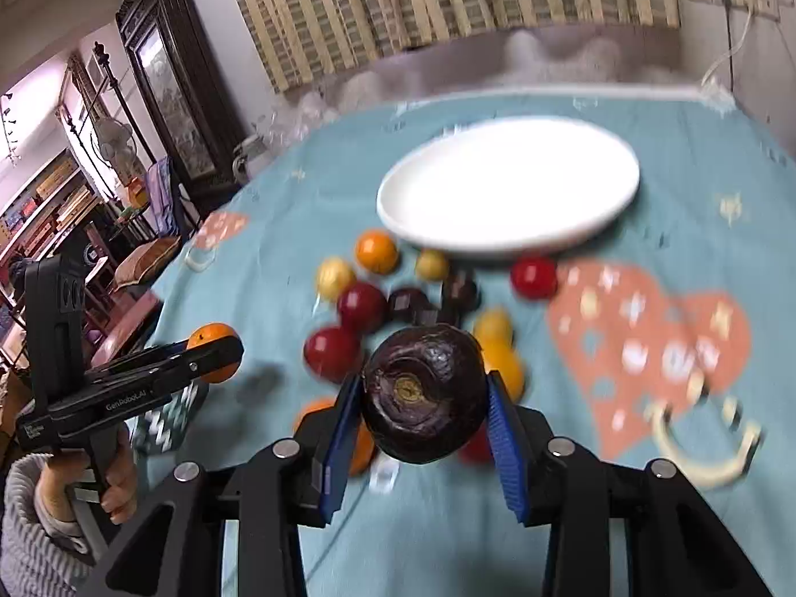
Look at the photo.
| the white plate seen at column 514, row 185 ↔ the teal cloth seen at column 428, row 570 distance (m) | 0.33 |
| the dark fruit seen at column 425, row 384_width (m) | 0.04 |
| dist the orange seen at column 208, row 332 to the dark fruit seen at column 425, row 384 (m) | 0.19 |
